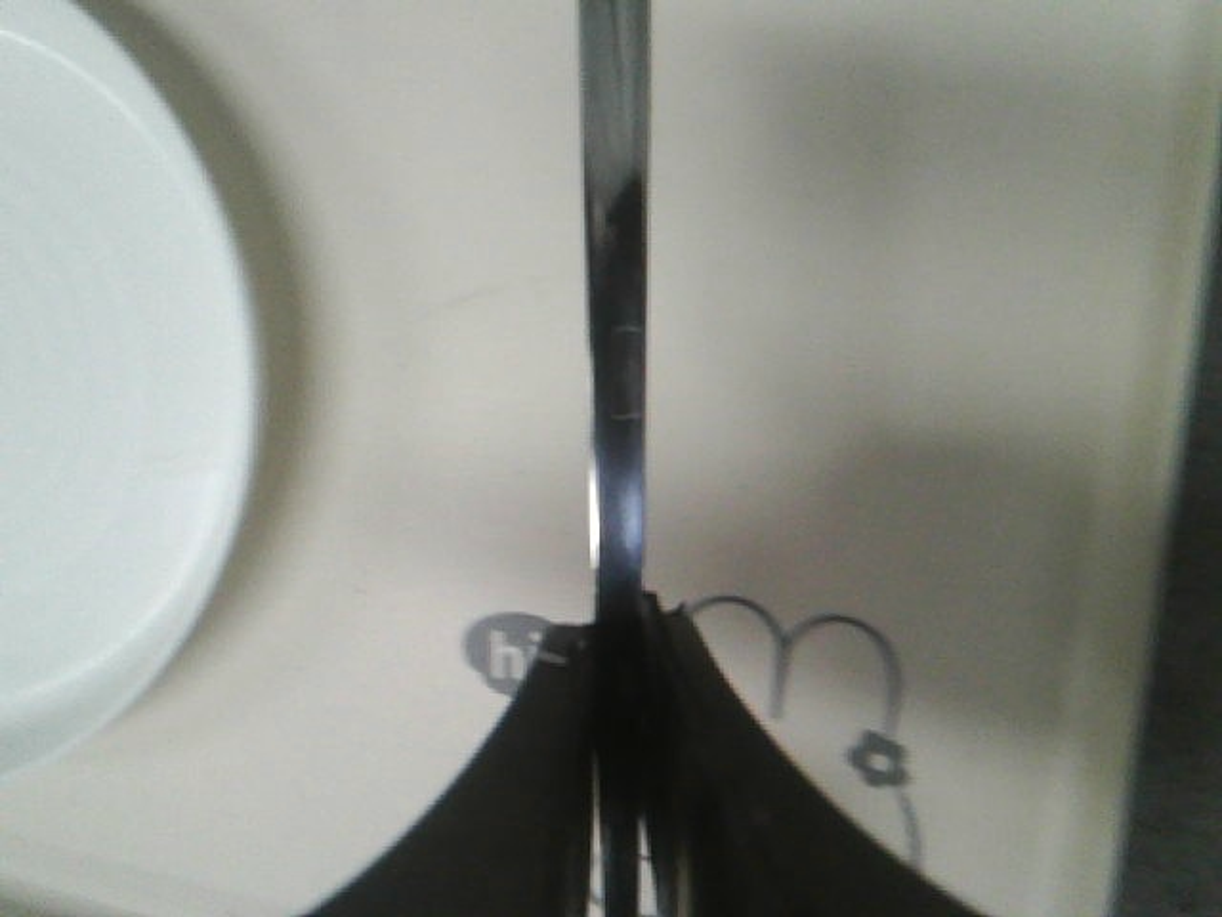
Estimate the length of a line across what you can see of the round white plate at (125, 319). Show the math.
Real size ≈ 13.2 cm
Opposite edges: (127, 60), (127, 703)
Size in the image = 703 - 60 = 643 px
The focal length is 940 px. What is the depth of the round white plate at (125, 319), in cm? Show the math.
Distance = focal length * real size / size in the image = 940 * 13.2 / 643 = 19.3 cm
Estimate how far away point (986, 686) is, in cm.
18.6
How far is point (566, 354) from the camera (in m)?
0.20
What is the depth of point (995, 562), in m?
0.18
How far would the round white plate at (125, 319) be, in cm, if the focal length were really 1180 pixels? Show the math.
Distance = focal length * real size / size in the image = 1180 * 13.2 / 643 = 24.2 cm
